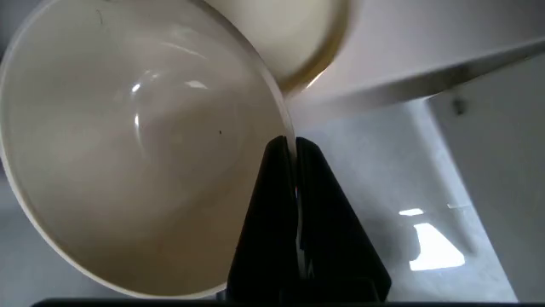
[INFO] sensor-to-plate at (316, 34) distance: 22.7 cm
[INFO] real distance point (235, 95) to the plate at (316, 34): 11.1 cm
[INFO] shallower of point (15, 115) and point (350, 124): Point (15, 115)
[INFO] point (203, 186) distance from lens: 18.0 cm
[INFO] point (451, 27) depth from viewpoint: 20.4 cm
